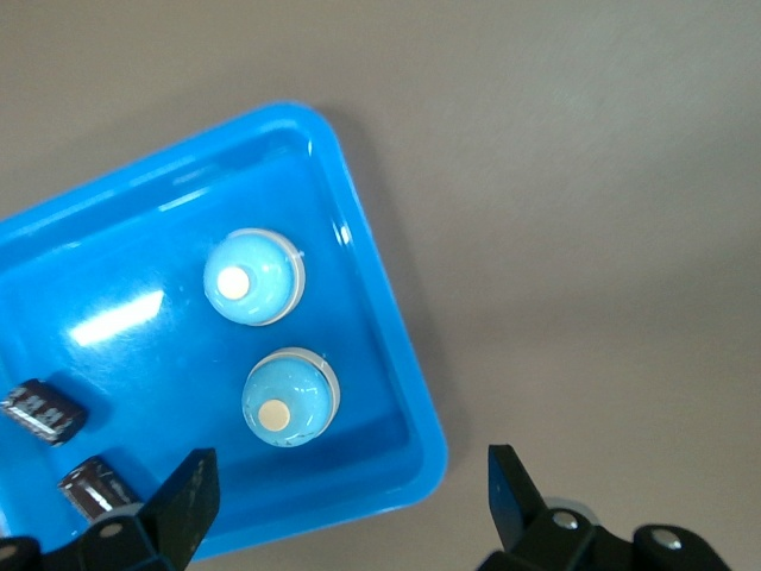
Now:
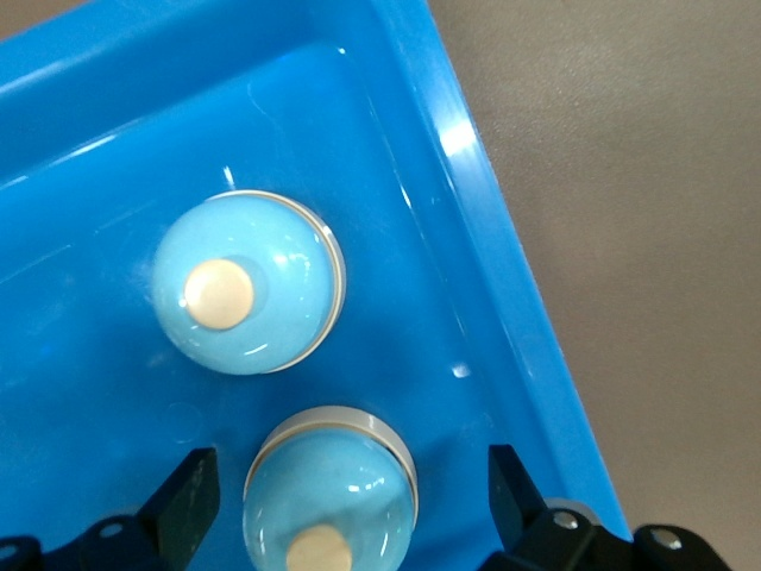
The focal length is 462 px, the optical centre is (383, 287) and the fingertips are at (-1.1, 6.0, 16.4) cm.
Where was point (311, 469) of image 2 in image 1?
[277, 375]
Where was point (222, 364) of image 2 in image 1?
[235, 317]
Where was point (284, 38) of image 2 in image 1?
[276, 153]
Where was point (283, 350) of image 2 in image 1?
[266, 312]
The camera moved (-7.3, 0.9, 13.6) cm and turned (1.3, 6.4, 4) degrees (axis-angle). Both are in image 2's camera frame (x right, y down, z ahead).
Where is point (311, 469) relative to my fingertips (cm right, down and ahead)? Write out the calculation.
Same point in image 1: (277, 375)
Lens distortion: small
Corrected for the turn = (277, 375) rotated by (-1.3, -6.4, -4) degrees = (228, 398)
Parallax in x = 228 - 311 = -83 px
Pixels from centre = 228 - 383 = -155 px
Depth = (focal length * move right - pixels from centre * move ahead) / parallax = (462 * (-7.3) - (-155) * 13.6) / (-83) = (-3372.6 - (-2108)) / (-83) = -1264.6 / (-83) = 15.2 cm
Right of the camera = (x - centre x) * depth / focal length = (311 - 383) * 15.2 / 462 = -2.4 cm
Down from the camera = (y - centre y) * depth / focal length = (469 - 287) * 15.2 / 462 = 6.0 cm
Offset = (right, down, depth) - fingertips = (-2.4, 6.0, 15.2) - (-1.1, 6.0, 16.4) = (-1.3, 0.0, -1.2) cm
If I closed now, would that point be between the fingertips? yes
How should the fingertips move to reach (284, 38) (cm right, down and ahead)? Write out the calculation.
Same point in image 1: (276, 153)
Lens distortion: small
Corrected for the turn = (276, 153) rotated by (-1.3, -6.4, -4) degrees = (212, 170)
Parallax in y = 170 - 38 = 132 px
Pixels from centre = 170 - 287 = -117 px
Depth = (focal length * move down - pixels from centre * move ahead) / parallax = (462 * 0.9 - (-117) * 13.6) / 132 = (415.8 - (-1591.2)) / 132 = 2007 / 132 = 15.2 cm
Right of the camera = (x - centre x) * depth / focal length = (284 - 383) * 15.2 / 462 = -3.3 cm
Down from the camera = (y - centre y) * depth / focal length = (38 - 287) * 15.2 / 462 = -8.2 cm
Offset = (right, down, depth) - fingertips = (-3.3, -8.2, 15.2) - (-1.1, 6.0, 16.4) = (-2.2, -14.2, -1.2) cm
If I closed now, would that point be between the fingertips? no
